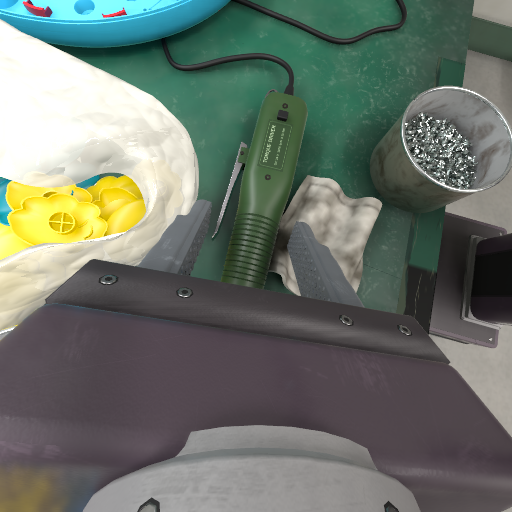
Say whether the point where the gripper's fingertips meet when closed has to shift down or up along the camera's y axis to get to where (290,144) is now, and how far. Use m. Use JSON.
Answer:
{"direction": "up", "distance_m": 0.064}

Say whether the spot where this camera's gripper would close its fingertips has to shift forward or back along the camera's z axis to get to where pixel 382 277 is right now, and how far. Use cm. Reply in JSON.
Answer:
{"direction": "forward", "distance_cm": 2.3}

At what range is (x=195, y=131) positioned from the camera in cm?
22.3

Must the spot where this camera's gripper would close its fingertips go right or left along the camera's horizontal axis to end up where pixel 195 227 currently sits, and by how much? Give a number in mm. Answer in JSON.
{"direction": "left", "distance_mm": 30}

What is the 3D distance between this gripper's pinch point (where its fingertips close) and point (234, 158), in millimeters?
78

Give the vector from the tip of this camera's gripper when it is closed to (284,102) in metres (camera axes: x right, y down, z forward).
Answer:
(0.027, -0.100, 0.007)

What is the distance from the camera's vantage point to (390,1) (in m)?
0.260

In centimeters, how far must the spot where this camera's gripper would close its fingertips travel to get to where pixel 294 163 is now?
6.0

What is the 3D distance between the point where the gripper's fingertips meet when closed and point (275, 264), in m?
0.036

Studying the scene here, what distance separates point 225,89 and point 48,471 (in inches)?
10.91

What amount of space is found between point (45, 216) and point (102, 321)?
6.86 inches

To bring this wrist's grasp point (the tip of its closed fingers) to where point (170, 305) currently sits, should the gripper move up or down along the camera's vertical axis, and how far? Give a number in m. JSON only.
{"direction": "down", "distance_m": 0.037}

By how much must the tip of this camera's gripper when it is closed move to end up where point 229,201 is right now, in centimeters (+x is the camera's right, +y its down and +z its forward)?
(-1.9, -2.2, 1.3)

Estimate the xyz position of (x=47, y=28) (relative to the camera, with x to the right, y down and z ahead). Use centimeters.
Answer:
(-17.3, -18.9, 19.6)

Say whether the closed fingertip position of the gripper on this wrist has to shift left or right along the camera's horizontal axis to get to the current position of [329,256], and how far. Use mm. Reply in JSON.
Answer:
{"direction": "right", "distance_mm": 47}

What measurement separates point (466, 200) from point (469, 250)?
46.4 cm

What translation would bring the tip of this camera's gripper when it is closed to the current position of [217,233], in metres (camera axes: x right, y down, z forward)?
(-0.027, 0.006, 0.005)

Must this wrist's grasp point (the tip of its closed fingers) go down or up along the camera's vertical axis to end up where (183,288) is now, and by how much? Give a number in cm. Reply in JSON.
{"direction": "down", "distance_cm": 3.3}

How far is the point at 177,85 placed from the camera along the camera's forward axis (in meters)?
0.230

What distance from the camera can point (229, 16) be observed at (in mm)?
247
